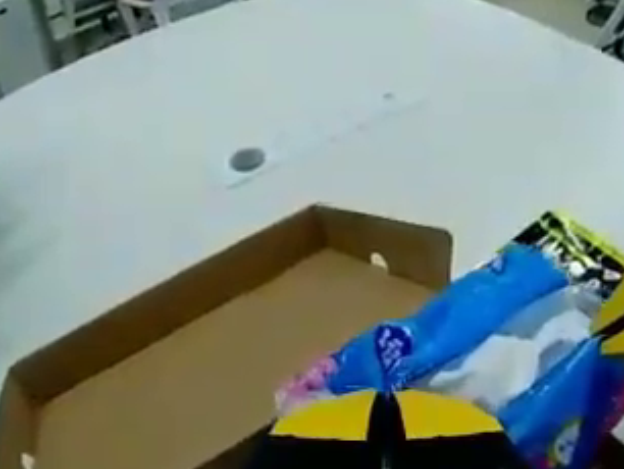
Operator: how far away is the shoe box at x=160, y=378 from the camera in this shot
1: 275 mm
2: 1029 mm
3: 532 mm
4: 142 mm
Robot: 1: 275 mm
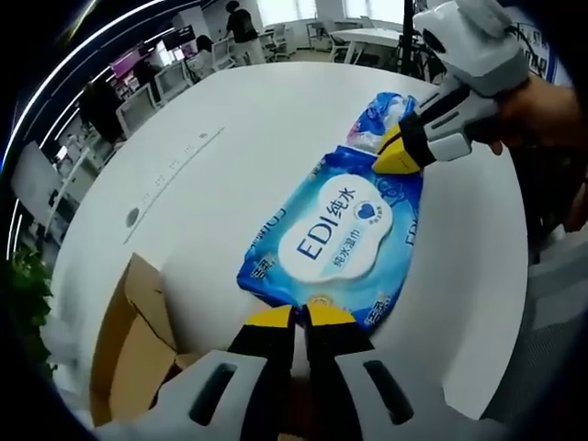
Operator: how far away is the white round table at x=231, y=129 from the camera in this shot
1: 36 mm
2: 156 mm
3: 322 mm
4: 75 mm
Robot: 3: 322 mm
